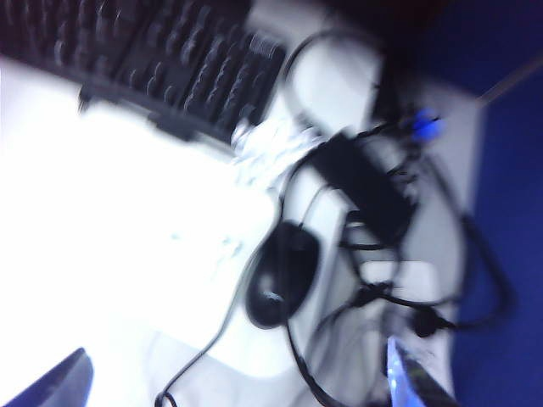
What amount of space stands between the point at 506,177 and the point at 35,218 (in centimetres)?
55.1

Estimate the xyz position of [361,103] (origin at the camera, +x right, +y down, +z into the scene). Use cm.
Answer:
(10.9, -12.8, 49.8)

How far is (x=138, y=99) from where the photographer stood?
0.410 metres

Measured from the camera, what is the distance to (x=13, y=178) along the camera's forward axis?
14.74 inches

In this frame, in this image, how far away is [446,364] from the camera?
0.452 m

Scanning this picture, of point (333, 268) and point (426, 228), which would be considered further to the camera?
point (426, 228)

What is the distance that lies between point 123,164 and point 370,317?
31.7cm

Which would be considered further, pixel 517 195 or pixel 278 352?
pixel 517 195

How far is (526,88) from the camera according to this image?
1.776 feet

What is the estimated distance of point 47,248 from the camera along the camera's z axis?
363mm

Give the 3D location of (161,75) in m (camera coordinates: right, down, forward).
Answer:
(-0.124, -0.137, 0.419)

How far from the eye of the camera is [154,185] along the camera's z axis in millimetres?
404

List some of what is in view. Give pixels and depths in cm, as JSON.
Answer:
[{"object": "power adapter", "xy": [364, 181], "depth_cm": 43.7}]

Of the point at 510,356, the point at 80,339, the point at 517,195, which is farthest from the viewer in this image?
the point at 517,195

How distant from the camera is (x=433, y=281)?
0.480m

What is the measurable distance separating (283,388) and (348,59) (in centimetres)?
41.3

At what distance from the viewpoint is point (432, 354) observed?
0.445 meters

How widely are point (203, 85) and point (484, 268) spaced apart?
1.326 feet
